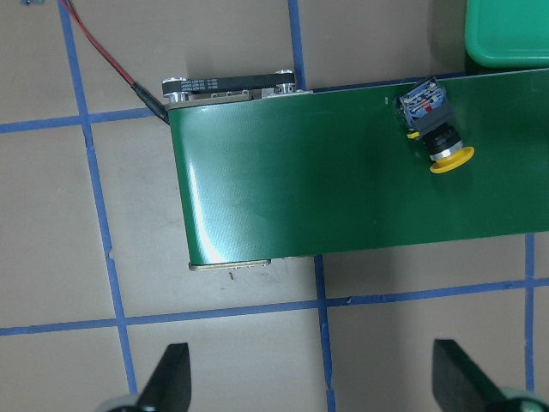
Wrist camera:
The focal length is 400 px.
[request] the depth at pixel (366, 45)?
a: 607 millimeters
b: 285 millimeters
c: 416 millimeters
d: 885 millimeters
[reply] c: 416 millimeters
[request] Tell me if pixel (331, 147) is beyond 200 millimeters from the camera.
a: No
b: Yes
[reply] b: Yes
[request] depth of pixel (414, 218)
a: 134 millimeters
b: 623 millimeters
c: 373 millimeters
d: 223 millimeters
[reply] c: 373 millimeters
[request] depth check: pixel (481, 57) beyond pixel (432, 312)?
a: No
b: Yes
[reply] a: No
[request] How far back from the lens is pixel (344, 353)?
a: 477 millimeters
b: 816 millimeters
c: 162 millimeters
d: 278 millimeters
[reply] a: 477 millimeters
